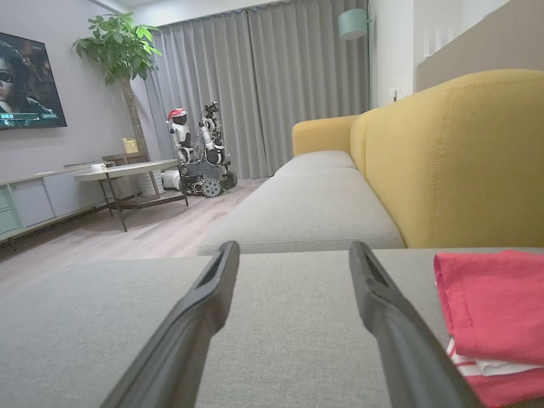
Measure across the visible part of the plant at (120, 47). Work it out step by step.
Real size ≈ 71.6 cm
Opposite edges: (77, 52), (149, 44)
Size in pixels = sqrt((149 - 77)^2 + (52 - 44)^2) = 72 px
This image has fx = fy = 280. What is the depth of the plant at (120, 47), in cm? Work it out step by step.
Distance = focal length * real size / size in pixels = 280 * 71.6 / 72 = 278.4 cm
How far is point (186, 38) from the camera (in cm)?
350.4
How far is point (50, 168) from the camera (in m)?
2.394
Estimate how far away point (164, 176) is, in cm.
354.9
